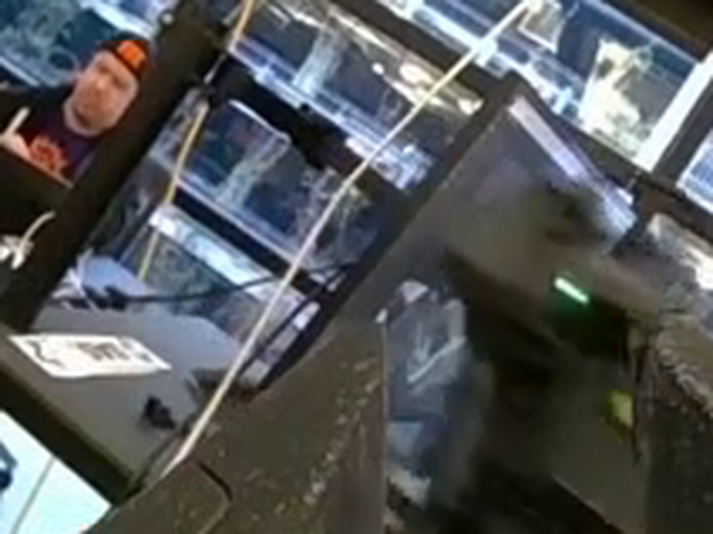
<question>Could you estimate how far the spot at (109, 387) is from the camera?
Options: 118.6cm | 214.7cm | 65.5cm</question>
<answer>118.6cm</answer>
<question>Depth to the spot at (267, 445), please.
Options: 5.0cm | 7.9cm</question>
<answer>7.9cm</answer>
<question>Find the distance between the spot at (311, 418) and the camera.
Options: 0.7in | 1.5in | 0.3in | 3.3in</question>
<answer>3.3in</answer>
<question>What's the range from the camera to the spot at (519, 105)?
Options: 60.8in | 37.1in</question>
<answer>37.1in</answer>
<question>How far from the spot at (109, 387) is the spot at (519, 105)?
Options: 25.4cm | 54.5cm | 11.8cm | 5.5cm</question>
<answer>54.5cm</answer>
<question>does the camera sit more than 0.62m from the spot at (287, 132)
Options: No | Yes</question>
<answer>Yes</answer>
